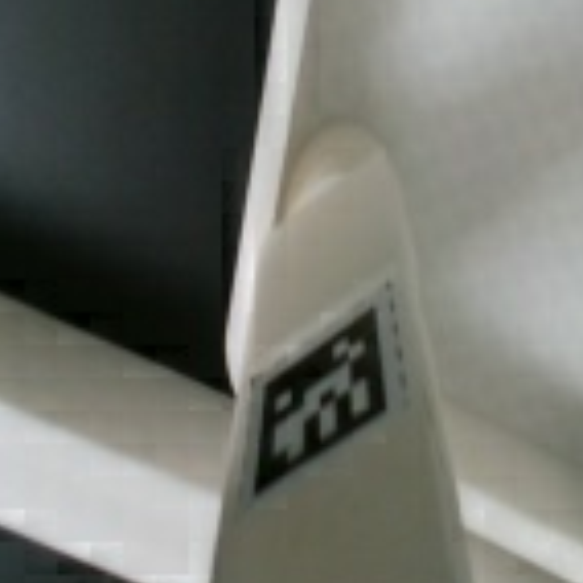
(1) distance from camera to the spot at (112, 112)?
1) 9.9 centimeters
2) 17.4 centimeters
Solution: 2
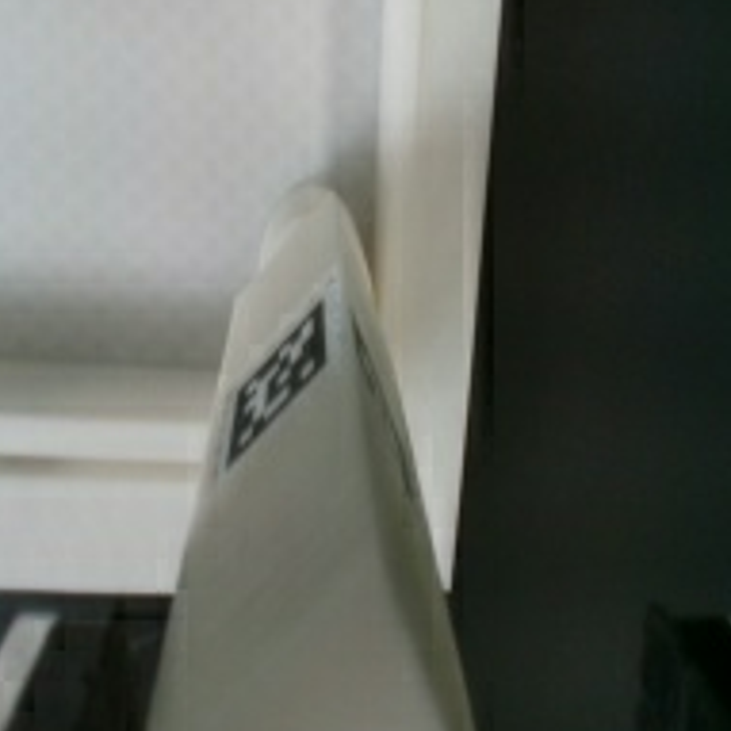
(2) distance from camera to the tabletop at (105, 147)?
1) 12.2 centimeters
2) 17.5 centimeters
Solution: 2
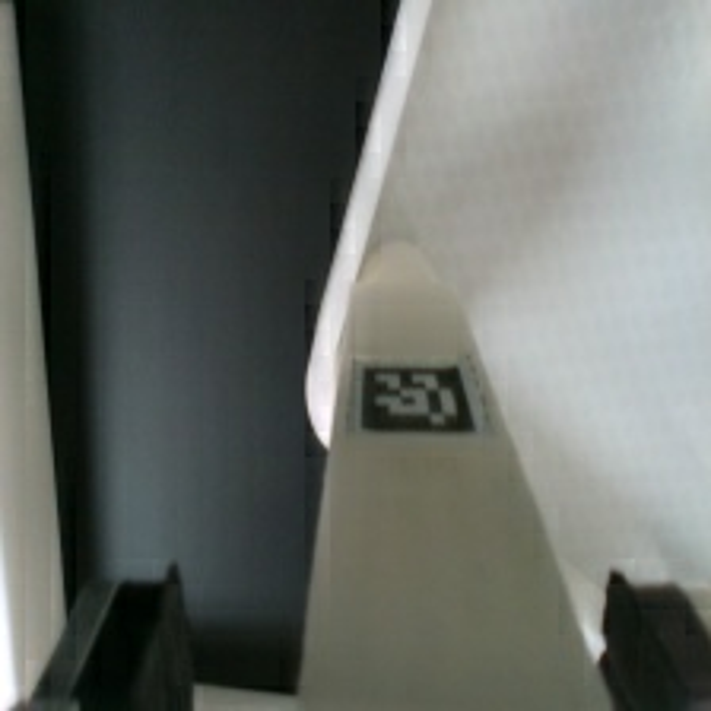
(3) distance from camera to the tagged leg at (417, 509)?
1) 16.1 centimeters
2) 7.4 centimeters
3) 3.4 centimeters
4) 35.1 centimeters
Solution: 2
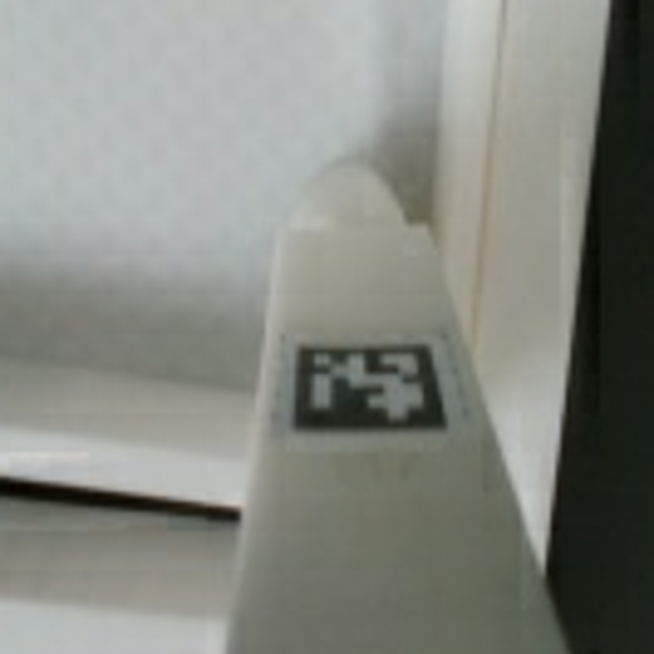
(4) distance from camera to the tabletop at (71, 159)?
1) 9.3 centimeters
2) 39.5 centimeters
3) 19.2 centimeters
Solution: 3
